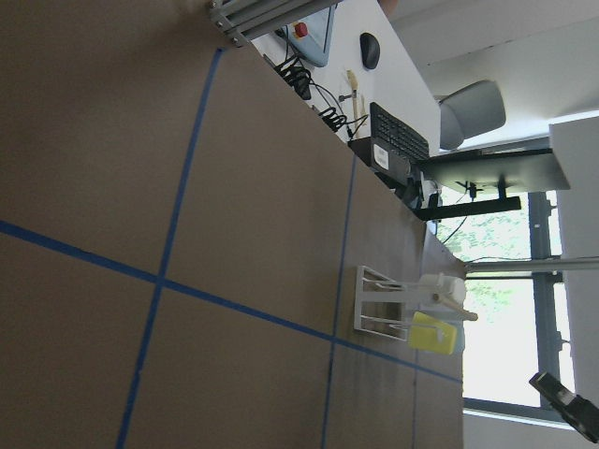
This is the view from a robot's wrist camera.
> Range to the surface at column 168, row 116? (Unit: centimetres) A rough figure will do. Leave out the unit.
54
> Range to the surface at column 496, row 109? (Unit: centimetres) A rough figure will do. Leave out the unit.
231
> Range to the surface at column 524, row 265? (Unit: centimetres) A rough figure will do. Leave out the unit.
137
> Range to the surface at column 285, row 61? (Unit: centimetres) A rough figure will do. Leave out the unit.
90
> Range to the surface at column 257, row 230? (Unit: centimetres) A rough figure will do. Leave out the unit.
66
